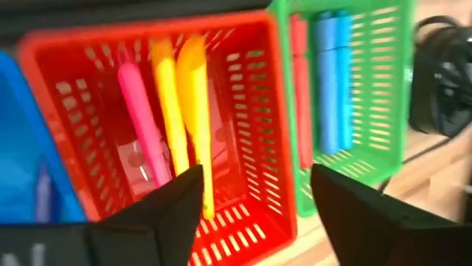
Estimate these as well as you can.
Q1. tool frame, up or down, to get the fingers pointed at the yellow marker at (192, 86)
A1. Shift up.

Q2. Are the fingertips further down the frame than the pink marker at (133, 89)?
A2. Yes.

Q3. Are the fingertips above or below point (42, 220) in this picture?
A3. In the picture, the fingertips are above point (42, 220).

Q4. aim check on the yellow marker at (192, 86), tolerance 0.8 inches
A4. No.

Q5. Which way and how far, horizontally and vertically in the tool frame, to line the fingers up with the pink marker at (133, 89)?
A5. The gripper should go 6.3 centimetres left and 3.6 centimetres up.

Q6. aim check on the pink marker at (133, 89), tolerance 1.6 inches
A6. No.

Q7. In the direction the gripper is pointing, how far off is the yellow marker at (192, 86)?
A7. About 3.1 centimetres.

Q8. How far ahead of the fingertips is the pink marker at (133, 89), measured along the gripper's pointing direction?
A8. 2.4 centimetres from the fingertips.

